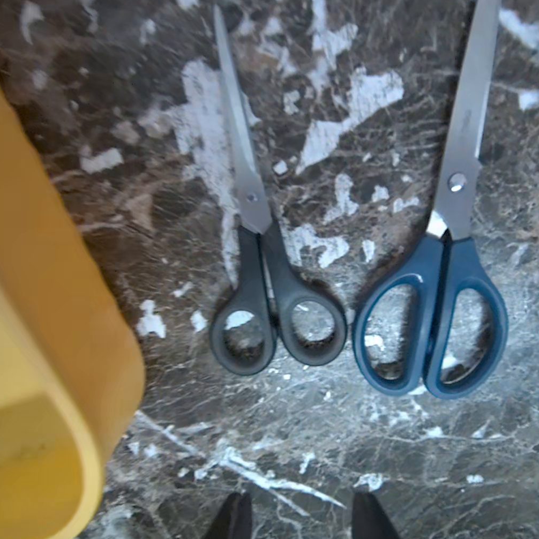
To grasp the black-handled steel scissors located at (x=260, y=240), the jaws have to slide left.
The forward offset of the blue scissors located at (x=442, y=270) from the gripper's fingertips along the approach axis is 8.2 cm.
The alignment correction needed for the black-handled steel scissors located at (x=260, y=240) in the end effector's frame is 1.8 cm to the left and 4.1 cm up.
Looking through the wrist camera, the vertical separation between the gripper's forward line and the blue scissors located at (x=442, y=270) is 3.2 cm up.
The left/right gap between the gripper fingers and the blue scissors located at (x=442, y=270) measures 6.0 cm to the right.
